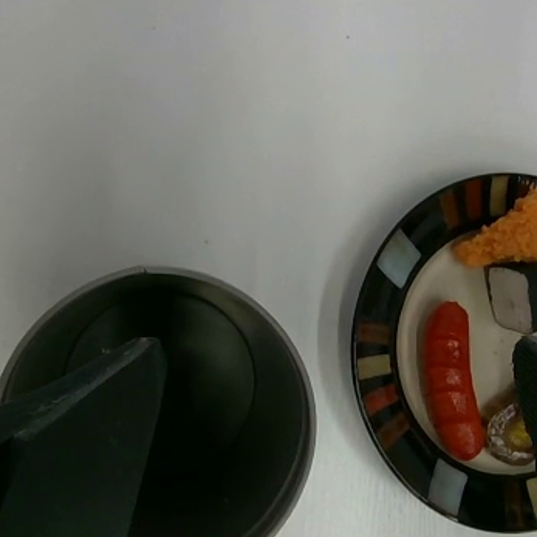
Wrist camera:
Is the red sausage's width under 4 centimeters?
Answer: yes
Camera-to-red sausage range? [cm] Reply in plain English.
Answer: The photo places the red sausage at a depth of 35.6 centimeters.
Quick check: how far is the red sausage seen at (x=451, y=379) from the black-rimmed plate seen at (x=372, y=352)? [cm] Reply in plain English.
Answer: The distance from the red sausage to the black-rimmed plate is 5.0 centimeters.
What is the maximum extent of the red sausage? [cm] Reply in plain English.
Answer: The estimate for the length of the red sausage is 9.3 centimeters.
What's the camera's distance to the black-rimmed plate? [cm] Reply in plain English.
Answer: The depth at the black-rimmed plate is 35.4 centimeters.
